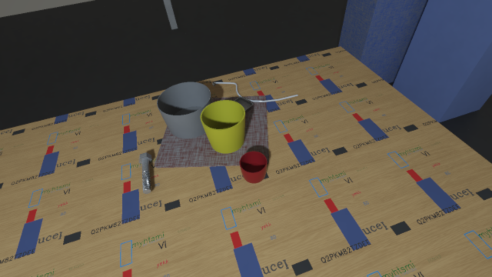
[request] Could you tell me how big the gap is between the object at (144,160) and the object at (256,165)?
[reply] 0.188 m
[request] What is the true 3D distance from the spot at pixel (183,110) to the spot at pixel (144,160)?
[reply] 0.187 m
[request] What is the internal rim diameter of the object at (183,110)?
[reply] 0.126 m
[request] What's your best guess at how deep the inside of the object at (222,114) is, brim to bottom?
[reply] 0.076 m
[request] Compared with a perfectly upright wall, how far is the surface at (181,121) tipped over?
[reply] 3°
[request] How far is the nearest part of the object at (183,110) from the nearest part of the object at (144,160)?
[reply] 0.076 m
